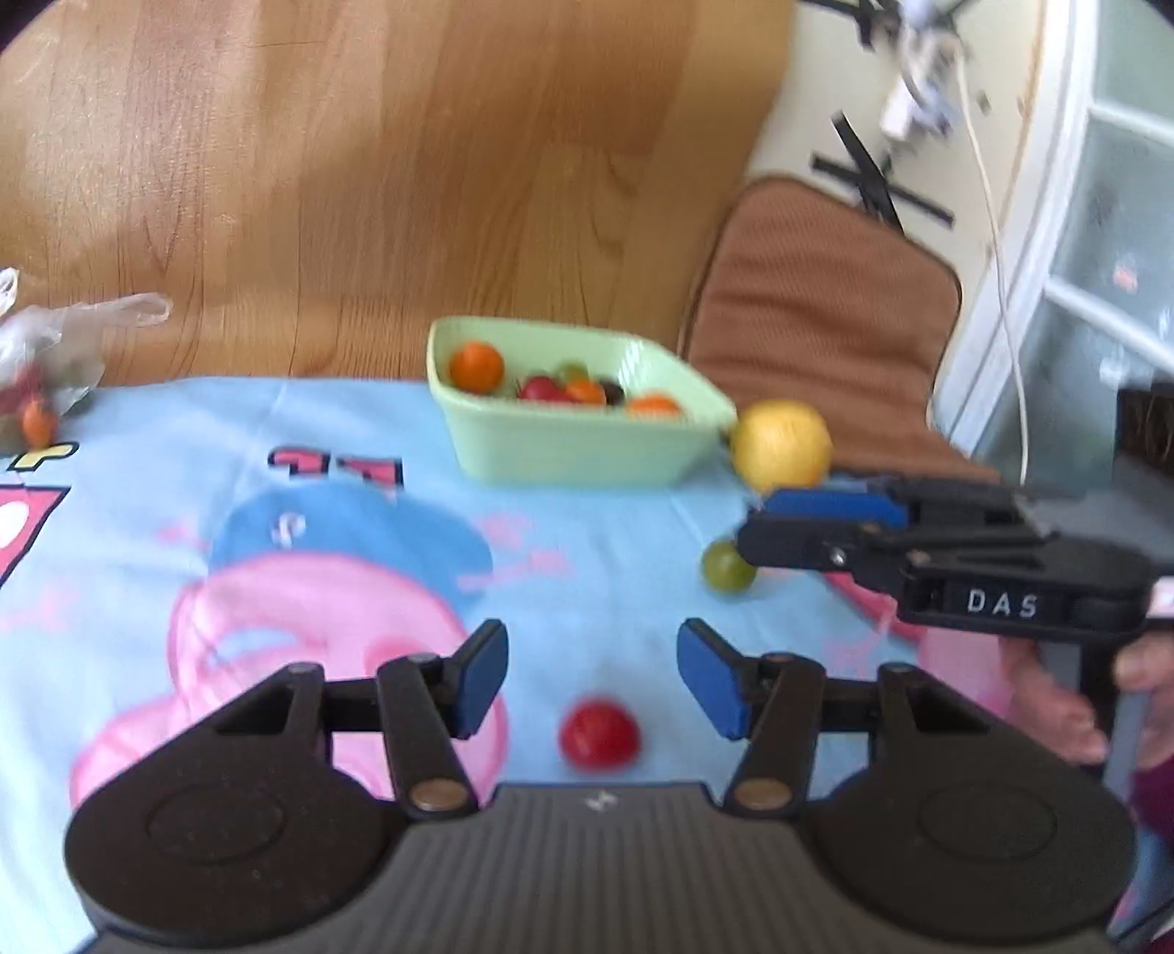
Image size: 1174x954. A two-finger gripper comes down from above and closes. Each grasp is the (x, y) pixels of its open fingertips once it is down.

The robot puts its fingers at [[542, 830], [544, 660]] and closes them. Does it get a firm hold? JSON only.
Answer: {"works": false, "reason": "slips"}

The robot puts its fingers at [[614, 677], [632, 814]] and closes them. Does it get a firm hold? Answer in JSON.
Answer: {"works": true}

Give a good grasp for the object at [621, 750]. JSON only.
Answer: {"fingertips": [[595, 794], [605, 693]]}

